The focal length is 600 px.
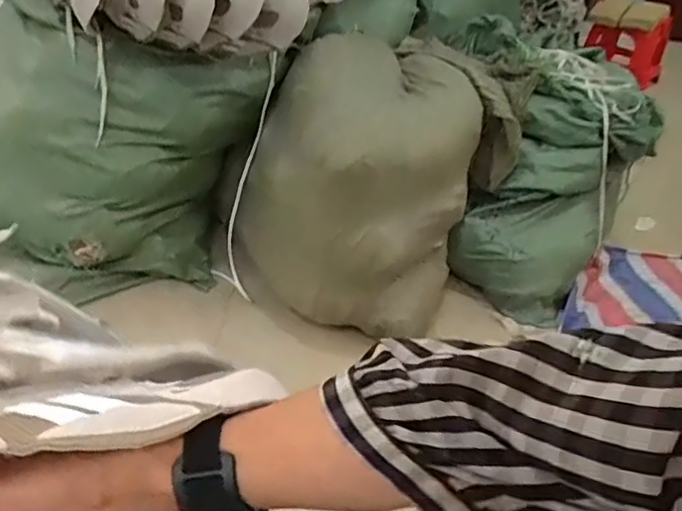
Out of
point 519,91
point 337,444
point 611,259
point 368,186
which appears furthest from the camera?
point 611,259

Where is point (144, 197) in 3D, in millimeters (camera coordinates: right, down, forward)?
(-345, -102, 1057)

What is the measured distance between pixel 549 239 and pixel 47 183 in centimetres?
93.2

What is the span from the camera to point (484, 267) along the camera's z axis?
1147 mm

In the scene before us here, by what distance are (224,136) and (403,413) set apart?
0.85 meters

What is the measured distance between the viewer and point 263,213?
1.06 metres

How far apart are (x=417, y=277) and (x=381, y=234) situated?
0.12 meters

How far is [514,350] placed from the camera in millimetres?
289

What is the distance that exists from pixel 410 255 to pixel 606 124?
1.489 feet

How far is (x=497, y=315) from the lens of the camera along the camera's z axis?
1161 millimetres

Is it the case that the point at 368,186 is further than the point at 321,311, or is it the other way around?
the point at 321,311

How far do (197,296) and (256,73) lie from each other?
1.457ft

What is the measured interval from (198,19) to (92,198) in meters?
0.37

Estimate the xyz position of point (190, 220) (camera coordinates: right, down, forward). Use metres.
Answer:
(-0.288, -0.067, 1.154)

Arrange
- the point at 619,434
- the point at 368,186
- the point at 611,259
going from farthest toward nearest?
the point at 611,259 > the point at 368,186 > the point at 619,434

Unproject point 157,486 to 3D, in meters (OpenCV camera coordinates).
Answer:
(-0.103, 0.129, 0.337)

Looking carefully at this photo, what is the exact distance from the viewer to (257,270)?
1076 mm

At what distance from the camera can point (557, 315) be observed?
1.19 m

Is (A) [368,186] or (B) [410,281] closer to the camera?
(A) [368,186]

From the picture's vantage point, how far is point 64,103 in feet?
3.32

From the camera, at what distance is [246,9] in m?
0.88

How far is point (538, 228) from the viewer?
115.7cm
